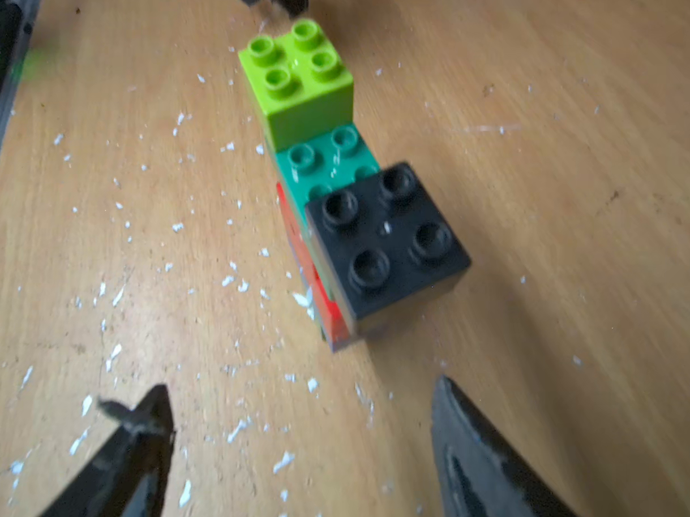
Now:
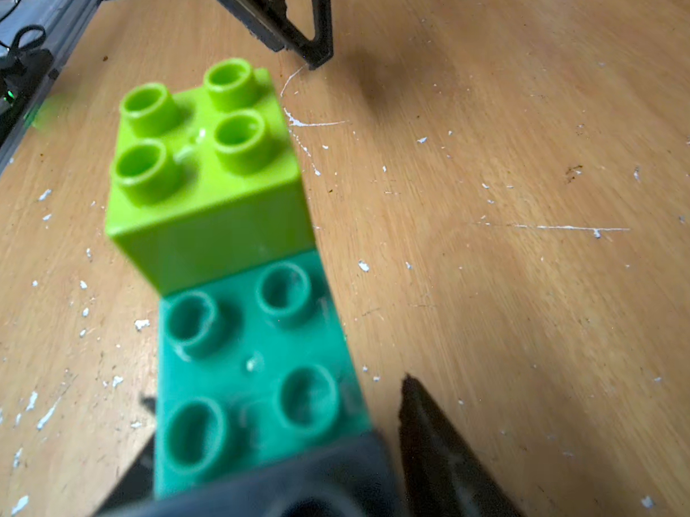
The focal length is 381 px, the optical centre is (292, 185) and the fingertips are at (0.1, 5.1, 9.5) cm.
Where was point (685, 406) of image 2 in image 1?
[547, 227]
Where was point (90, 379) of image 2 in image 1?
[146, 268]
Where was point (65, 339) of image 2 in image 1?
[116, 245]
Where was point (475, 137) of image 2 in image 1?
[418, 67]
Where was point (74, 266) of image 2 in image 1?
[106, 193]
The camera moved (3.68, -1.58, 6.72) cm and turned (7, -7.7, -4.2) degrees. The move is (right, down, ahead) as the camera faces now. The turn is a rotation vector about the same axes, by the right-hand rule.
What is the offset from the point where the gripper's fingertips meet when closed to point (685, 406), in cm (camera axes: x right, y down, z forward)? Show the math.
Same point in image 1: (547, 227)
Lens distortion: small, but non-square pixels can throw off triangulation
Depth: about 15.5 cm
Right of the camera: about 16.1 cm
Down from the camera: about 8.5 cm
Offset = (right, down, depth) - fingertips = (16.1, 8.5, 15.5) - (0.1, 5.1, 9.5) = (16.0, 3.4, 6.0) cm
Between the fingers? no
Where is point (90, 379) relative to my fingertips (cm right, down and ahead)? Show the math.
Same point in image 1: (146, 268)
Lens distortion: small
With the camera's turn undone = (146, 268) rotated by (-7, 7.7, 4.2) degrees = (191, 305)
Parallax in x = 191 - 90 = 101 px
Pixels from centre = 191 - 292 = -101 px
Depth = (focal length * move right - pixels from centre * move ahead) / parallax = (381 * 3.68 - (-101) * 6.72) / 101 = (1402.08 - (-678.72)) / 101 = 2080.8 / 101 = 20.6 cm
Right of the camera: about -11.0 cm
Down from the camera: about 9.8 cm
Offset = (right, down, depth) - fingertips = (-11.0, 9.8, 20.6) - (0.1, 5.1, 9.5) = (-11.1, 4.7, 11.1) cm
Between the fingers? no
